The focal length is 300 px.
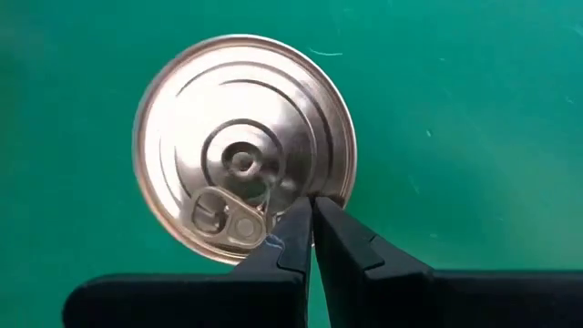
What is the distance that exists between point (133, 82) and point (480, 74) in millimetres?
181

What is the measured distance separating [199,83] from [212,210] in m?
0.052

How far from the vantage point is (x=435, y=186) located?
13.9cm

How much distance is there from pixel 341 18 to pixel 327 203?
97mm

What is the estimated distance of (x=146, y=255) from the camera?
17.8 centimetres

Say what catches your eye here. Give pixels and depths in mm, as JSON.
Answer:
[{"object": "lone tin", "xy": [244, 147], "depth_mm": 121}]

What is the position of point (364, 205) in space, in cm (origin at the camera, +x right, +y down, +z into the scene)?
(3.7, 2.1, 14.6)

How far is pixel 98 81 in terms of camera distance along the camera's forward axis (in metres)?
0.177

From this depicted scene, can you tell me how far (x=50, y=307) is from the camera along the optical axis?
200mm

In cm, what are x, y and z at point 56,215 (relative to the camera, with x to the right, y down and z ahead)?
(-15.2, 3.5, 19.2)

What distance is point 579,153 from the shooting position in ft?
0.410

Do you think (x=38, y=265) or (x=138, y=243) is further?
(x=38, y=265)

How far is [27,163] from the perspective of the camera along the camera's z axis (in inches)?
7.63

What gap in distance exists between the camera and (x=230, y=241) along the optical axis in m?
0.119

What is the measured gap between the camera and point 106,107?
17.7 cm

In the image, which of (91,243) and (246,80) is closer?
(246,80)

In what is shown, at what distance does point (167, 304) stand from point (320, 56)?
134mm

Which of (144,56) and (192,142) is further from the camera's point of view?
(144,56)
